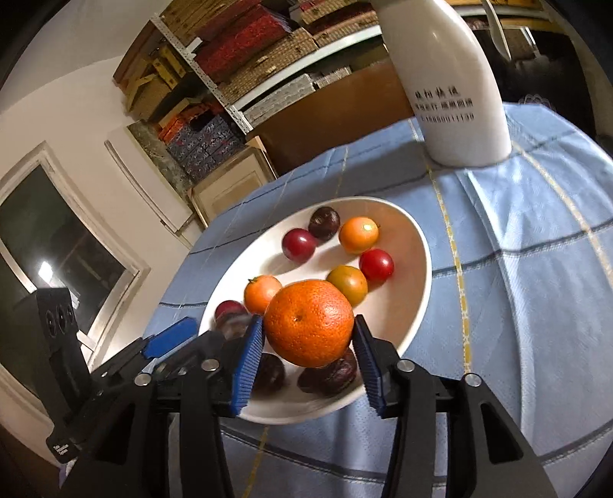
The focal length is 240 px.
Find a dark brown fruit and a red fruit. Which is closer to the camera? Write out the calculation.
Dark brown fruit: at (324, 223), depth ≈ 27.9 cm
Red fruit: at (375, 261), depth ≈ 19.1 cm
Comparison: 19.1 < 27.9
Answer: red fruit
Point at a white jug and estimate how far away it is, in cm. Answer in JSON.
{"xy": [454, 99], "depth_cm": 18.3}
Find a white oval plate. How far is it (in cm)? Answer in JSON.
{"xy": [392, 308], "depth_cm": 17.5}
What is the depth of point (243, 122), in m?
1.07
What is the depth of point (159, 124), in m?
1.18
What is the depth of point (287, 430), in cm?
15.6
